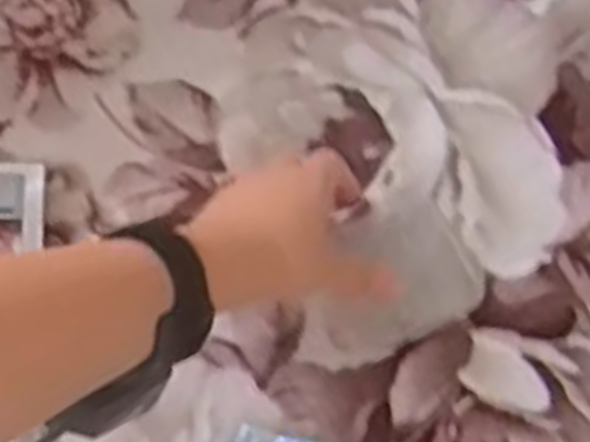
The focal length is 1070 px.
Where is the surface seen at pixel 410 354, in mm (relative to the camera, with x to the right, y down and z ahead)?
(64, 74, 596)

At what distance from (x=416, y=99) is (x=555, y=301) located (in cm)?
14.7

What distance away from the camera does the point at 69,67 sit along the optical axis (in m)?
0.636

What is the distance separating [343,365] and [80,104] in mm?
220

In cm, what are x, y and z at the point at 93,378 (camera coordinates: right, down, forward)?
(-8.1, 6.4, 42.4)

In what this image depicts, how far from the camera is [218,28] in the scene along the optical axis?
0.669m

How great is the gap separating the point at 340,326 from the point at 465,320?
70 millimetres

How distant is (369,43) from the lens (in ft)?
2.224

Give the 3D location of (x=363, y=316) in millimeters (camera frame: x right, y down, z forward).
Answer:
(38, 53, 601)

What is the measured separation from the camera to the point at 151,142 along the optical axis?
0.635 meters

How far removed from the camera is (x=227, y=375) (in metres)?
0.580

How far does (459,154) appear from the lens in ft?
2.133

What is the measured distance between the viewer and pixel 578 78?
2.219 feet

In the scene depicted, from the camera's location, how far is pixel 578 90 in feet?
2.208

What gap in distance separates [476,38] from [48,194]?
27.8 cm

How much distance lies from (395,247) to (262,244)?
0.143 m

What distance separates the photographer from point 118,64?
0.650 meters
